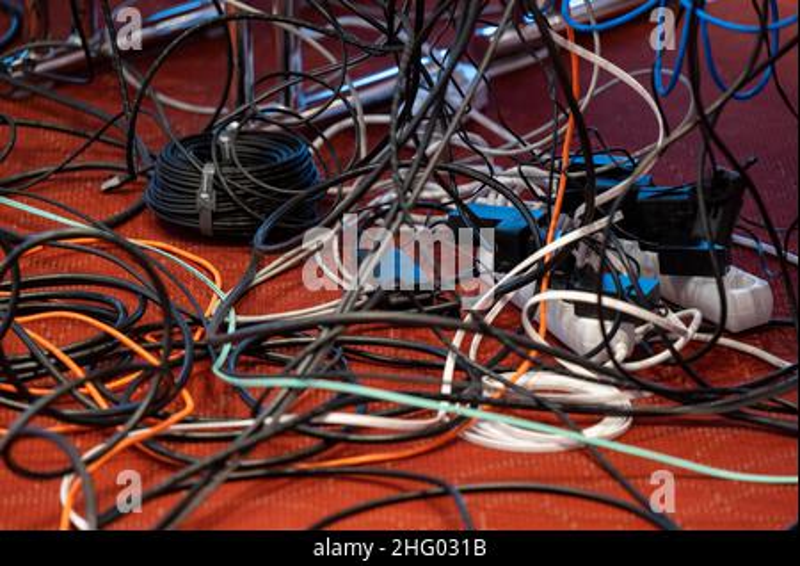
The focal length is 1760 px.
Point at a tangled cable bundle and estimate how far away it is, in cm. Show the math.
Pixel: (233, 182)
Opposite edges: (148, 185), (317, 178)
Apparent size = √((317 - 148)² + (185 - 178)²) = 169 px
True size ≈ 24.6 cm
Distance = focal length · true size / apparent size = 1760 · 24.6 / 169 = 256.2 cm
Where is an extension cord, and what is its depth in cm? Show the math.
Pixel: (706, 292)
Opposite edges: (623, 244), (770, 314)
Apparent size = √((770 - 623)² + (314 - 244)²) = 163 px
True size ≈ 21.0 cm
Distance = focal length · true size / apparent size = 1760 · 21.0 / 163 = 226.7 cm
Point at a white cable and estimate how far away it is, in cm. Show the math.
Pixel: (559, 396)
Opposite edges: (461, 435), (630, 399)
Apparent size = √((630 - 461)² + (435 - 399)²) = 173 px
True size ≈ 20.3 cm
Distance = focal length · true size / apparent size = 1760 · 20.3 / 173 = 206.5 cm
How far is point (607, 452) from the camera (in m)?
2.043
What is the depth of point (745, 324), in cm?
226.6
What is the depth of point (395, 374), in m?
2.193
